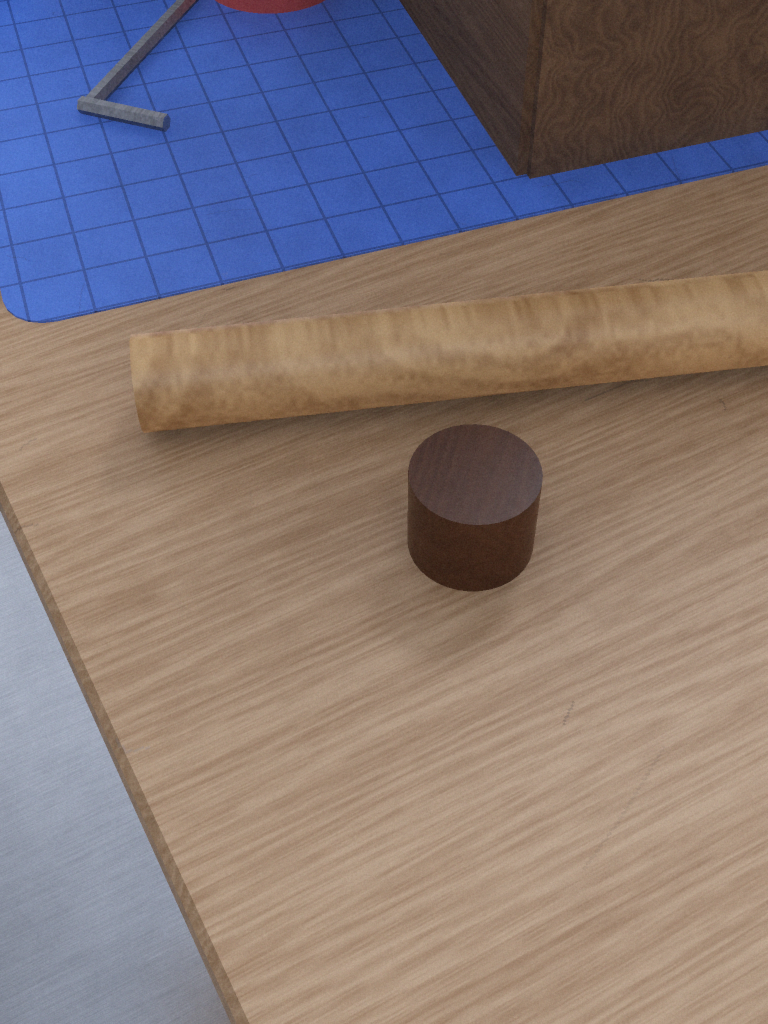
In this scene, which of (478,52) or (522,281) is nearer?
(522,281)

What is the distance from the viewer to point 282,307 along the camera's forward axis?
35.0 cm

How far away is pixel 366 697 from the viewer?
0.27 m

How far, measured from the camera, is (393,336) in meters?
0.31

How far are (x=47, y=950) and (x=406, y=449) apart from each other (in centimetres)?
97.9

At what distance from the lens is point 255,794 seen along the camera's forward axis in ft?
0.83

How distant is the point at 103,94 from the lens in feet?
1.35

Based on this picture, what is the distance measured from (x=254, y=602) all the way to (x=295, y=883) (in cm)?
6.9

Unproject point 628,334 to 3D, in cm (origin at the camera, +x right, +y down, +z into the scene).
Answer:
(6.2, -4.5, 31.0)

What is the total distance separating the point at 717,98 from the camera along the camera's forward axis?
387 mm

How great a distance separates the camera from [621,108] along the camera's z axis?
0.38m

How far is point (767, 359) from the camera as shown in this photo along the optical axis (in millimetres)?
321

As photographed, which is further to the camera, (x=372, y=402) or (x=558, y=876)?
(x=372, y=402)

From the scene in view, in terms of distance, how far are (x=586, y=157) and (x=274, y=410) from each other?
14.8 cm

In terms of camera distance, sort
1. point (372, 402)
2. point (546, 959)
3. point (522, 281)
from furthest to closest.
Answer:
point (522, 281)
point (372, 402)
point (546, 959)

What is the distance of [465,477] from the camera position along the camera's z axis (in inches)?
10.86

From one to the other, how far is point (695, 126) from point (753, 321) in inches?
4.29

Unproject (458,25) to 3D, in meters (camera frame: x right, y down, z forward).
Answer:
(0.025, -0.160, 0.405)

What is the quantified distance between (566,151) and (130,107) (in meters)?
0.14

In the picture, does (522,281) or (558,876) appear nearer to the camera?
(558,876)

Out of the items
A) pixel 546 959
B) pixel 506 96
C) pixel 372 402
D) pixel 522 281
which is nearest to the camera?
pixel 546 959

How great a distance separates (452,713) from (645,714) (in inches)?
1.64

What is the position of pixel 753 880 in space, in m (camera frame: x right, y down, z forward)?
(0.072, 0.072, 0.241)
